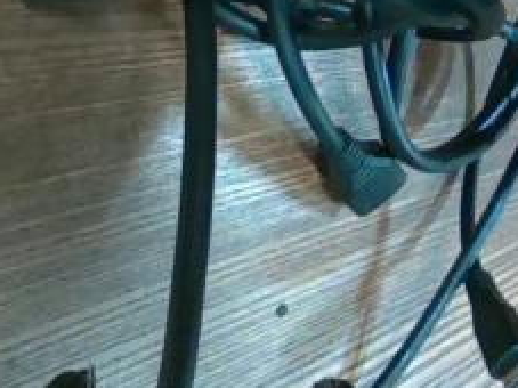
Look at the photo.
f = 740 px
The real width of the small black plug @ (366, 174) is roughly eighteen millimetres.
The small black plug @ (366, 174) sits two hundred twenty-three millimetres from the camera.
